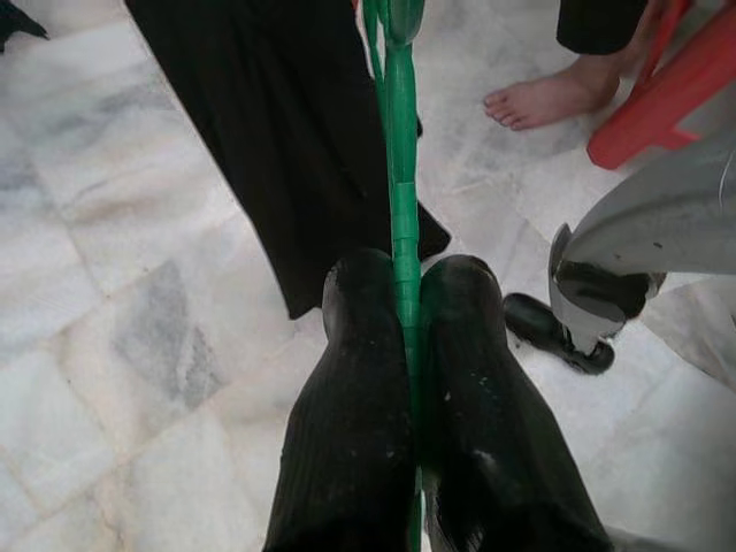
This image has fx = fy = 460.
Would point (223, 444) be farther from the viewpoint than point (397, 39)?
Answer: Yes
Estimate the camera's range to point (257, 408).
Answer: 742 mm
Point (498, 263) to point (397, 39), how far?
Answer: 732 mm
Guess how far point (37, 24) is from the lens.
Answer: 891 mm
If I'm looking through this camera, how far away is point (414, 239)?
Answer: 91 mm
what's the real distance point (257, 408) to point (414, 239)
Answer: 713 mm
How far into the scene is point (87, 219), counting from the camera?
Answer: 805 mm
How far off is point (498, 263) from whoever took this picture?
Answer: 780 mm
